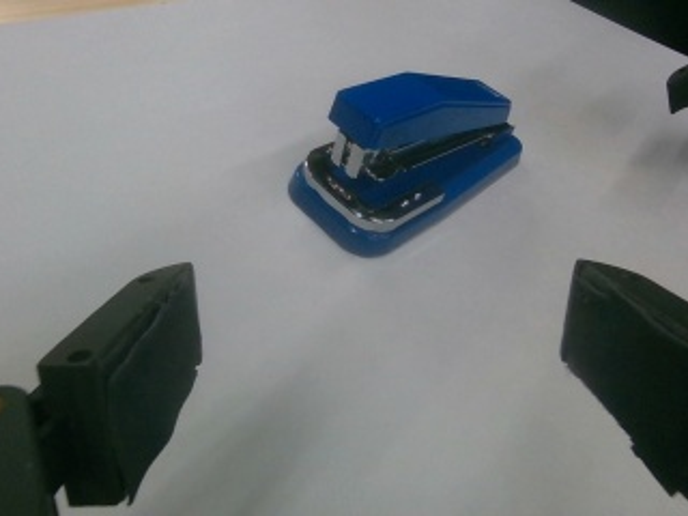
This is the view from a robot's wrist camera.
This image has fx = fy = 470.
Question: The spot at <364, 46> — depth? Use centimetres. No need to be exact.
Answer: Approximately 33 cm.

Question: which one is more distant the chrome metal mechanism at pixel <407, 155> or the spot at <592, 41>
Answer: The spot at <592, 41>.

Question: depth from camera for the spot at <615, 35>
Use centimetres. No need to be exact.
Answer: Approximately 45 cm.

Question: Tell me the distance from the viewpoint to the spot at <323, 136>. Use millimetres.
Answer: Approximately 248 mm.

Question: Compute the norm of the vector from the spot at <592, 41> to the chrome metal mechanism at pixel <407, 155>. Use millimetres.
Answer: Approximately 334 mm.

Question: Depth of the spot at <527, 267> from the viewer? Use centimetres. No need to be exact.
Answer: Approximately 21 cm.

